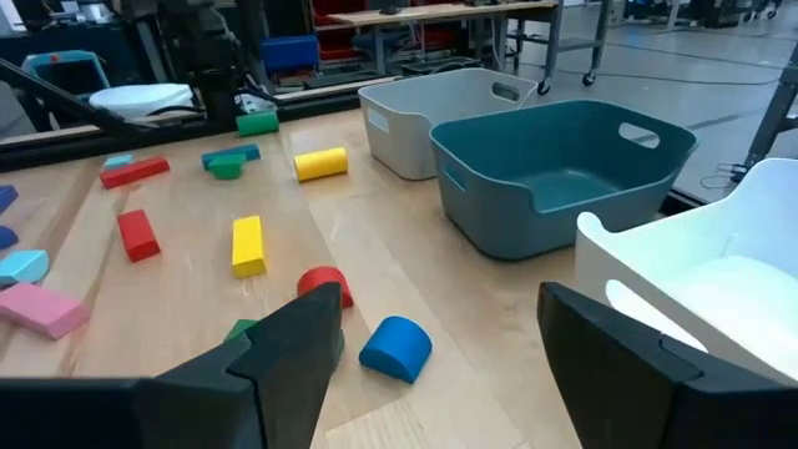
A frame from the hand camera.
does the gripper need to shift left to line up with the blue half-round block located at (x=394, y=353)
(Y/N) Y
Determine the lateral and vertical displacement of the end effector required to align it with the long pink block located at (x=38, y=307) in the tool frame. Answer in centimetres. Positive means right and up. (-28, -10)
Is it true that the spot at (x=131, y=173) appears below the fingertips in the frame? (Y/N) N
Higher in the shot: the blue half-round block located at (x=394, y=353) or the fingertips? the fingertips
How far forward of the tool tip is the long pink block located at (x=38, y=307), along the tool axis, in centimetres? 15
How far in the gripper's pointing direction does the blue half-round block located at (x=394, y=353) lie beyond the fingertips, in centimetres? 10
